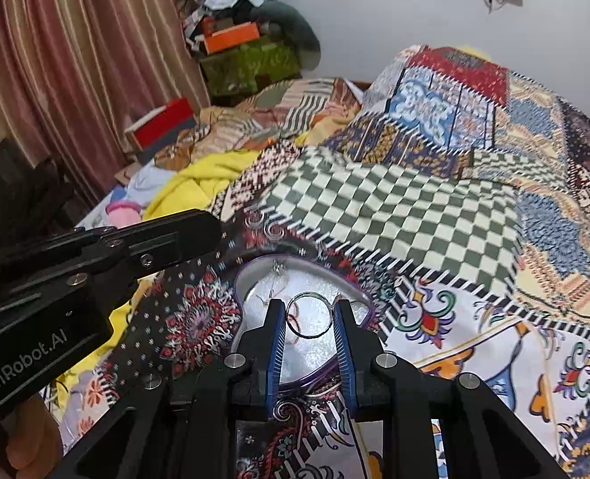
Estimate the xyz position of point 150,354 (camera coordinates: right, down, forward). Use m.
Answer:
(-0.143, 0.112, 0.226)

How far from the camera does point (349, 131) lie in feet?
1.476

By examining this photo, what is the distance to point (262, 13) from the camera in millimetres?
1052

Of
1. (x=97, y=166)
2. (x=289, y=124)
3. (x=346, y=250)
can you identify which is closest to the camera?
(x=346, y=250)

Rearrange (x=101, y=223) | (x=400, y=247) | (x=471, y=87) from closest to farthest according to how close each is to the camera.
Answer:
(x=400, y=247), (x=471, y=87), (x=101, y=223)

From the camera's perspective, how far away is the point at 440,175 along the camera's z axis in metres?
0.332

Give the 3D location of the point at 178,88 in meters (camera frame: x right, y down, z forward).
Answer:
(-0.724, -0.926, 1.398)

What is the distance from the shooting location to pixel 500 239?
184mm

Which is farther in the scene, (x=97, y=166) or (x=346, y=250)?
(x=97, y=166)

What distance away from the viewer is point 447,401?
60 millimetres

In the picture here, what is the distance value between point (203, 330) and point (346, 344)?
160 mm

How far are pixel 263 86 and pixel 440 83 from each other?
854mm

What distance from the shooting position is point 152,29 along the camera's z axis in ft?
3.602

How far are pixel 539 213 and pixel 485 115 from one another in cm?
32.6

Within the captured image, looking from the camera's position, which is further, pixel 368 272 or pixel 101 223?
pixel 101 223

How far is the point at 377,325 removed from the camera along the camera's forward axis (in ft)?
0.625

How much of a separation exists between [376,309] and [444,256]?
6.7 centimetres

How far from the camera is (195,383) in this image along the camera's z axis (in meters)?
0.069

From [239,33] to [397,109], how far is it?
113.4 centimetres

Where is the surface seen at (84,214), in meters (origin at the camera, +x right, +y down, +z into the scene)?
(-1.293, -0.152, 1.310)

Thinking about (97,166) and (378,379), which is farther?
(97,166)

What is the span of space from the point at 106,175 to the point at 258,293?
157.2 cm

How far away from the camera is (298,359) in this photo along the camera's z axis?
0.517ft
